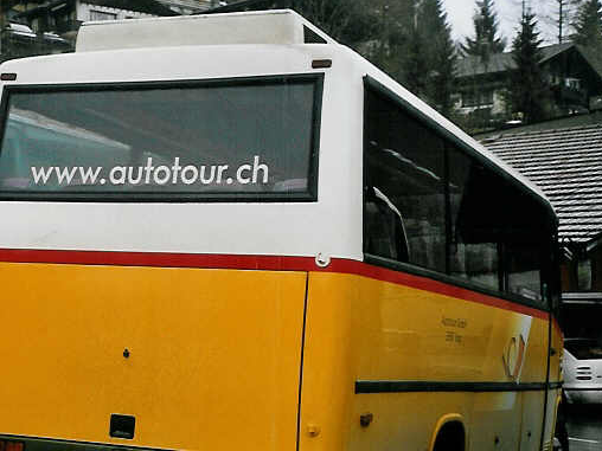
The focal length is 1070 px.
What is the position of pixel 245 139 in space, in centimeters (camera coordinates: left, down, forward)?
(32, -50, 627)

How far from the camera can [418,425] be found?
23.2ft

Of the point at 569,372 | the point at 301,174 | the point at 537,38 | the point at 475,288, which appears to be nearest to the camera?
the point at 301,174

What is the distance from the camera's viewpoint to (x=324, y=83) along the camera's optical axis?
6210 millimetres

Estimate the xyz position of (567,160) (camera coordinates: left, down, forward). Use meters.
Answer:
(-7.24, -1.77, 30.05)

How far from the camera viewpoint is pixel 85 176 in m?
6.47

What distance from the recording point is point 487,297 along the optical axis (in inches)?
342

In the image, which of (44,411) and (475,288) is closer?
(44,411)

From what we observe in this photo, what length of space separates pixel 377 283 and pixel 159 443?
5.14 ft

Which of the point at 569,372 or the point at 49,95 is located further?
the point at 569,372

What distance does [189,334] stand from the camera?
6097mm

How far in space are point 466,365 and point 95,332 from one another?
3080 mm

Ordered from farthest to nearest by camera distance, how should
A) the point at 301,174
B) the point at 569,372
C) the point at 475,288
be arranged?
1. the point at 569,372
2. the point at 475,288
3. the point at 301,174

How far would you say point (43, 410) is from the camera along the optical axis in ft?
20.6

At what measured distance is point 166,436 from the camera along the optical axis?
19.9 feet

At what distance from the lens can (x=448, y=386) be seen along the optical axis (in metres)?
7.66

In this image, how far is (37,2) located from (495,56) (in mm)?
21676

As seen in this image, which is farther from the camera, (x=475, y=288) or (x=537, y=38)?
(x=537, y=38)

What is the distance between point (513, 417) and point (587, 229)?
16202mm

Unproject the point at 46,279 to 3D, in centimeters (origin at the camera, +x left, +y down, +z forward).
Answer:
(153, 33, 636)

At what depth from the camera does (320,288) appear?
5.87 metres

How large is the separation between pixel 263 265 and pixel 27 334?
154 cm

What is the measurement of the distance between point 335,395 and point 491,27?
25941mm
